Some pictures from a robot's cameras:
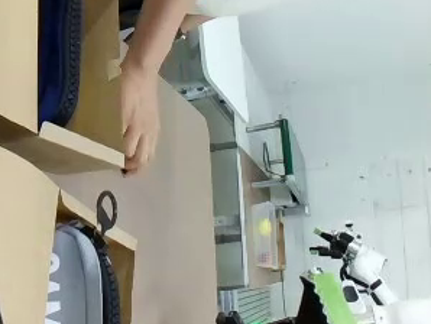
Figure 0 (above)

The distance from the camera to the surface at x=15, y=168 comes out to 39 centimetres.
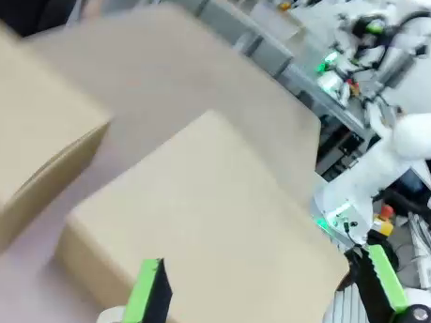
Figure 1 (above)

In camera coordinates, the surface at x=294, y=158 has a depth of 74 centimetres.
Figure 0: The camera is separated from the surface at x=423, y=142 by 353 centimetres.
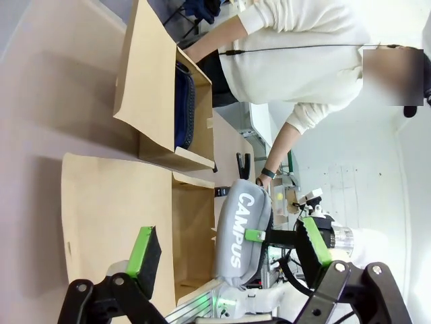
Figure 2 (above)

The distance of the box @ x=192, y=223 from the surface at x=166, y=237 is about 21 centimetres.
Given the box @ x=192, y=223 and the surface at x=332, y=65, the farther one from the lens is the surface at x=332, y=65.
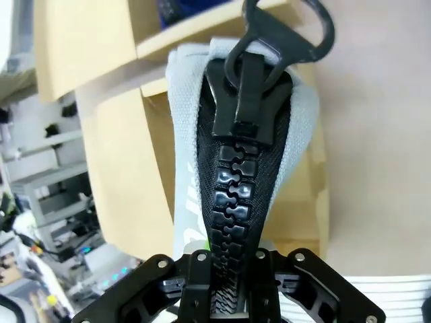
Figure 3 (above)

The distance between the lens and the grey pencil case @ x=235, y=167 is 9 centimetres.
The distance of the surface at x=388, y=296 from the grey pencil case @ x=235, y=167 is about 37 centimetres.
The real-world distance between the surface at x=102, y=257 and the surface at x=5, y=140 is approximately 328 centimetres.
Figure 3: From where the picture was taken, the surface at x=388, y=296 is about 27 centimetres away.
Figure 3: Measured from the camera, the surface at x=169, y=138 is 30 centimetres away.
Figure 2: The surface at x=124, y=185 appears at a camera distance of 33 centimetres.
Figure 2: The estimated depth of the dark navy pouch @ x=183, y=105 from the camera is 50 centimetres.
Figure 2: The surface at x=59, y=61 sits 31 centimetres from the camera.
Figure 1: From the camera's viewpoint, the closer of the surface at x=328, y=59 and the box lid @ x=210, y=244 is the box lid @ x=210, y=244.
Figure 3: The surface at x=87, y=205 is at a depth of 179 centimetres.
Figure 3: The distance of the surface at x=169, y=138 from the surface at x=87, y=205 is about 182 centimetres.
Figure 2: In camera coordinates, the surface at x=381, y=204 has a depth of 286 centimetres.
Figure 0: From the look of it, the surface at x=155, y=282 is 86 centimetres from the camera.
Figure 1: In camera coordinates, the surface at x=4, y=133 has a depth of 27 centimetres.
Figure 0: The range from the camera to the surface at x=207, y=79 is 149 centimetres.
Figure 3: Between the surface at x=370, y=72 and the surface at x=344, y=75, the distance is 3 centimetres.
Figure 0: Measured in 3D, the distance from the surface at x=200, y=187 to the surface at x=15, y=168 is 81 centimetres.
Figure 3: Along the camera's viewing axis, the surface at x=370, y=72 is 22 centimetres out.
